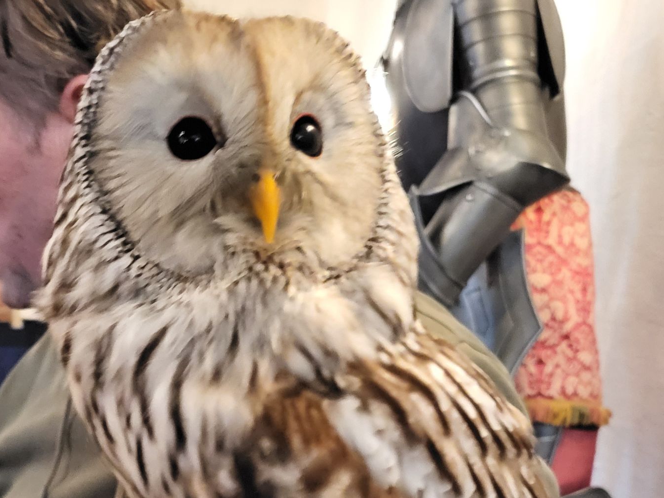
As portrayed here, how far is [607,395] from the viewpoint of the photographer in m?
1.13

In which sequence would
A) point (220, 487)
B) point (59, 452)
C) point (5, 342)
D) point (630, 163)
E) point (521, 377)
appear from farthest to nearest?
point (5, 342)
point (630, 163)
point (521, 377)
point (59, 452)
point (220, 487)

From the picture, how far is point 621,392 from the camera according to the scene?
1087 mm

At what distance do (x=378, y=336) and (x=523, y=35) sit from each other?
2.13 ft

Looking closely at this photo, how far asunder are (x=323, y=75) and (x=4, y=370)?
1.52 metres

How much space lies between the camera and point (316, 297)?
1.16 ft

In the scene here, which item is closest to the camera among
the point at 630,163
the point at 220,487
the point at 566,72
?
the point at 220,487

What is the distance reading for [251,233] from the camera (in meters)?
0.33

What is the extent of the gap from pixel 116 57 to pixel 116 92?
0.07 feet

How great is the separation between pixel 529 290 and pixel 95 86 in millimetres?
665

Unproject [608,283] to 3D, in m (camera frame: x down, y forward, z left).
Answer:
(0.06, 1.15, -0.50)

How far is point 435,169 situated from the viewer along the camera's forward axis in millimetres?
895

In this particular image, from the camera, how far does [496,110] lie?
0.84m

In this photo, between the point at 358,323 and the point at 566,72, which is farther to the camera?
the point at 566,72

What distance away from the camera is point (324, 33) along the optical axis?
349 mm

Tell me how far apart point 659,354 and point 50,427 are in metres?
0.89

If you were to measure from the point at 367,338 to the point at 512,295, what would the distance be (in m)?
0.54

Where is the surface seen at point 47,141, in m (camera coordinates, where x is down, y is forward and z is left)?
(-0.11, 0.59, 0.29)

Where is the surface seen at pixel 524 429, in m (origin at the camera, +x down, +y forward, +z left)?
(0.13, 0.43, -0.13)

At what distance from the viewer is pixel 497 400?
16.2 inches

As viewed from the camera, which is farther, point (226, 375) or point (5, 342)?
point (5, 342)

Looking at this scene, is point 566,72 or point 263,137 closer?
point 263,137

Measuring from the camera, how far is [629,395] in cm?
106
